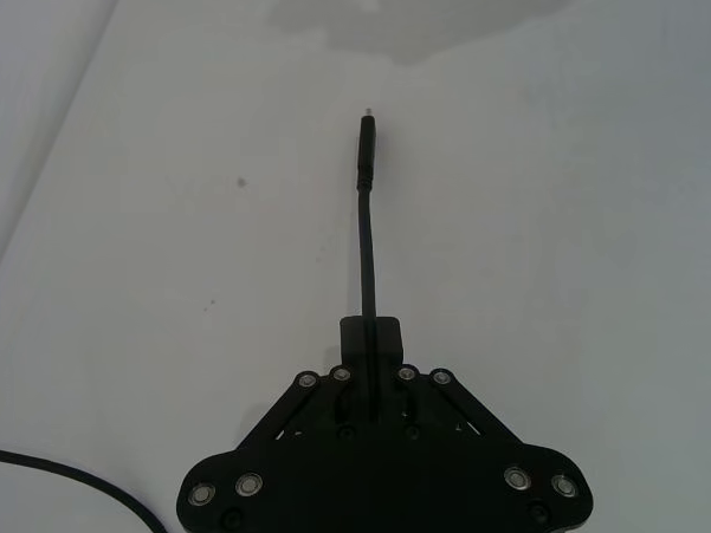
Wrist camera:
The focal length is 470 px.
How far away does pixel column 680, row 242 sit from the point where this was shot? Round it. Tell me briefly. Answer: Relative to the camera, pixel column 680, row 242 sits at a depth of 7 inches.
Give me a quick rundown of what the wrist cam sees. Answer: A black gripper at the bottom of the frame is holding a black cable, with its connector end pointing away over a plain pale surface. Another stretch of black cable curves in at the lower left. The surface has a few small dark specks and a shadow near the top edge.
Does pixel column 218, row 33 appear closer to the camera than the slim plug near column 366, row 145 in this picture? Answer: Nope
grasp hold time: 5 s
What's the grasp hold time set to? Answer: The grasp hold time is 5 s.
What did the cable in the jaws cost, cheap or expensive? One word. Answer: Unknown
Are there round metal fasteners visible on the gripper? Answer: Yes, several silver-coloured ones show on its black body.
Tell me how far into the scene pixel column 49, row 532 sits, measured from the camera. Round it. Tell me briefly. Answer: The camera is separated from pixel column 49, row 532 by 8 inches.
